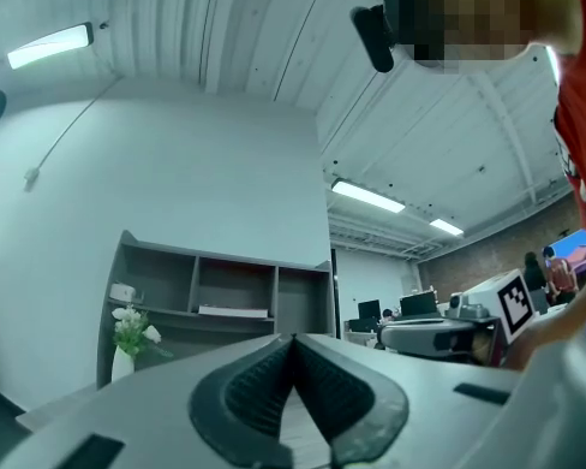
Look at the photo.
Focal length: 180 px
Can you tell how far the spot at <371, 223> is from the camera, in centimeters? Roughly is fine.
Estimated at 340 cm.
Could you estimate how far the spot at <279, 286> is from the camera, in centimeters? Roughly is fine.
Maybe 81 cm.
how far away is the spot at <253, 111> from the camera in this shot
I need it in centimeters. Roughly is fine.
The depth is 133 cm.
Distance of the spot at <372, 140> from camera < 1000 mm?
no
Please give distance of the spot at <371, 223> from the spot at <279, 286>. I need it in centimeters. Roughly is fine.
Around 308 cm.
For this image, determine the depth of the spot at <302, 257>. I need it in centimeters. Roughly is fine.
About 93 cm.
